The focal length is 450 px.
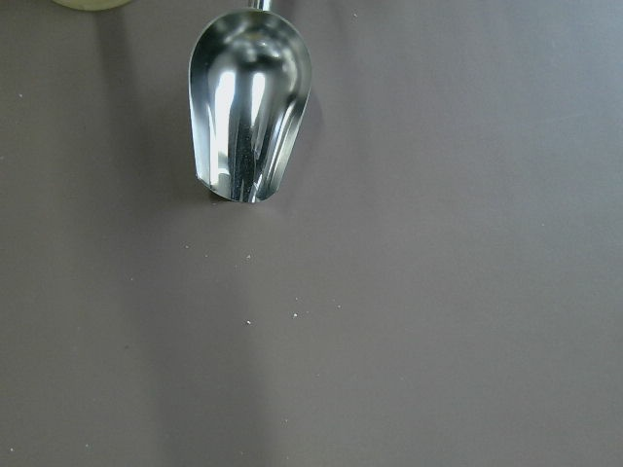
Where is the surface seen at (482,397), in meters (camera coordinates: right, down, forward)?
(0.141, 0.138, 0.374)

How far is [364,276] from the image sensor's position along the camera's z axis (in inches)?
15.01

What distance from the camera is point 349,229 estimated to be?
383mm

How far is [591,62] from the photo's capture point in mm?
384

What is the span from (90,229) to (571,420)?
0.437 metres

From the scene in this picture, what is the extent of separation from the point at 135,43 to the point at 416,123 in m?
0.255

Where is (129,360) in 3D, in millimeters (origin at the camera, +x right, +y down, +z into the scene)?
(-156, 110, 383)

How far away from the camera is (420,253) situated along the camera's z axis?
15.00 inches

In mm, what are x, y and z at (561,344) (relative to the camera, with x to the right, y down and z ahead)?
(207, 94, 374)

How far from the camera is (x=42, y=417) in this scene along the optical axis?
383 mm

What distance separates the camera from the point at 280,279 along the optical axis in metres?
0.383

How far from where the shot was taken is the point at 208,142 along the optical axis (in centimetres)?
36.7

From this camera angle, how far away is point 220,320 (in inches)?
15.08

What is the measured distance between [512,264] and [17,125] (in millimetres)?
445

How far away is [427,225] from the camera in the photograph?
15.03 inches

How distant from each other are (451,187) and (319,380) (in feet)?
0.649

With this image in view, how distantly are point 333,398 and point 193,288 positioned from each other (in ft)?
0.494

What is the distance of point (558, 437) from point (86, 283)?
0.418 meters
